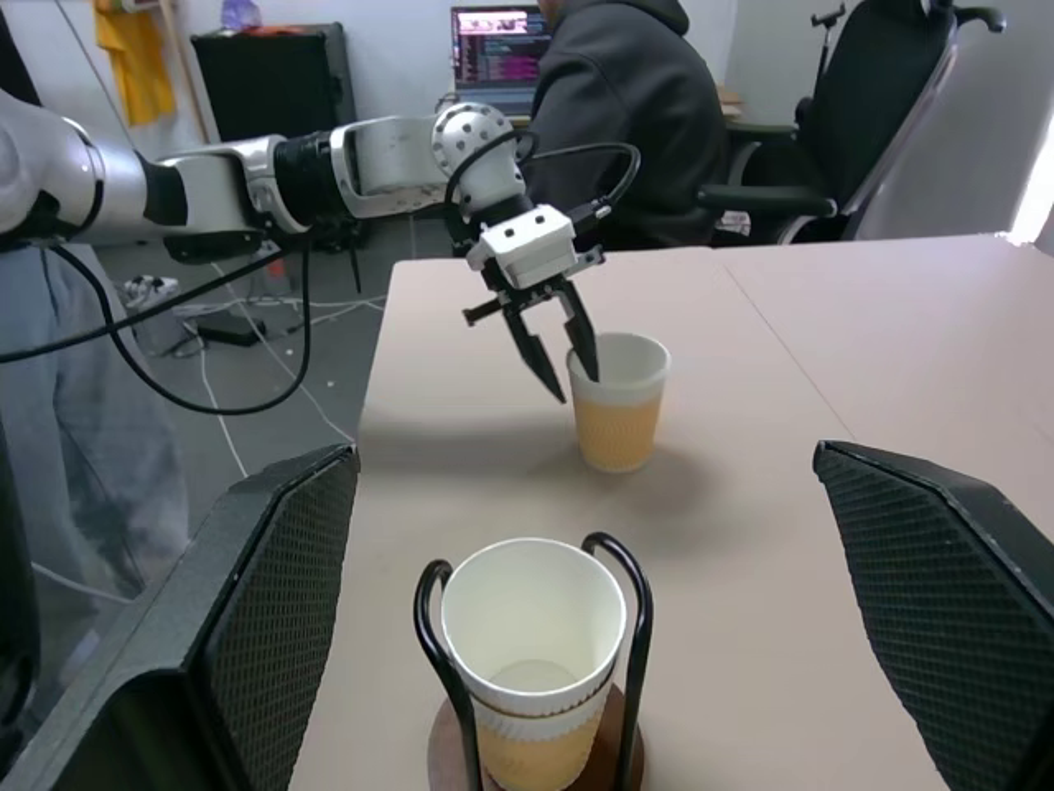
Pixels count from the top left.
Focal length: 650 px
The cup at (x=616, y=407) — real length?
Options: 5 cm | 10 cm
10 cm
Any idea how wide the cup at (x=616, y=407) is?
Options: 4 cm | 6 cm
6 cm
